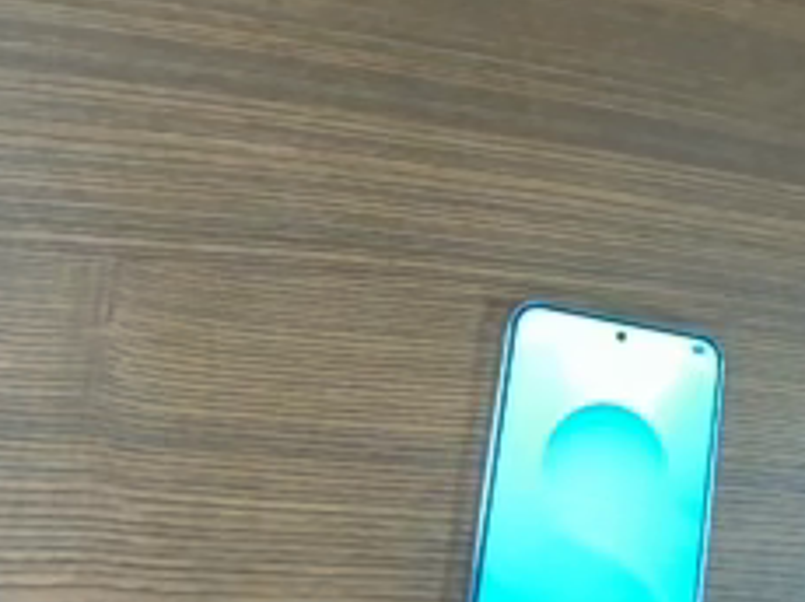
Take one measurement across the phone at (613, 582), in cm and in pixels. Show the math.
True size ≈ 6.9 cm
Endpoints: (473, 563), (698, 595)
Size in pixels = √((698 - 473)² + (595 - 563)²) = 227 px
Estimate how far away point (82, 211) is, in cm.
31.0
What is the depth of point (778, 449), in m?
0.36
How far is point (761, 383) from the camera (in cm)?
36.6
